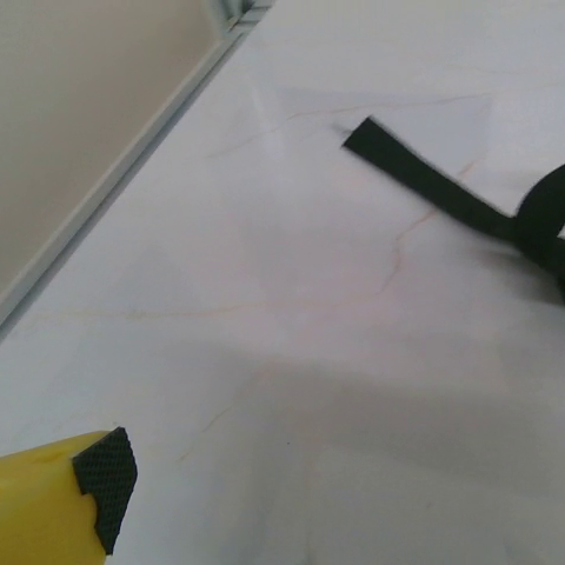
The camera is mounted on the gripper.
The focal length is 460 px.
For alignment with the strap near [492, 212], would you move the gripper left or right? Right
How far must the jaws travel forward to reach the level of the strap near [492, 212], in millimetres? Roughly 150 millimetres
